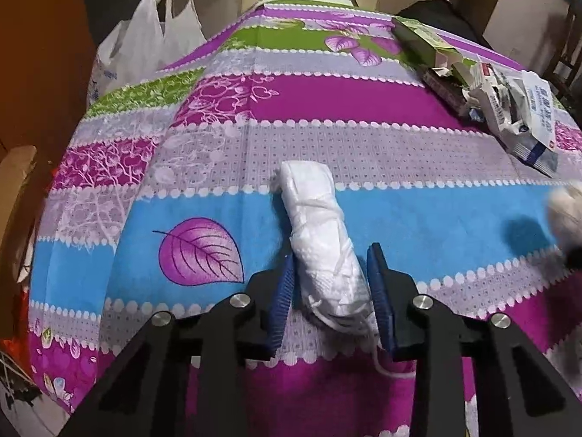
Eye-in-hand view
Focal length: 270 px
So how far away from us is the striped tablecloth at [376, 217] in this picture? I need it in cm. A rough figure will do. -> 16 cm
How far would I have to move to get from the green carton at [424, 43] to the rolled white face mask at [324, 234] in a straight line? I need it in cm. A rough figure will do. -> 25 cm
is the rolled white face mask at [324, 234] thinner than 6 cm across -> yep
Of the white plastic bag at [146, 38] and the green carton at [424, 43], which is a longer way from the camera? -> the white plastic bag
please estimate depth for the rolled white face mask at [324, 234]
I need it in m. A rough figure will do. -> 0.12 m
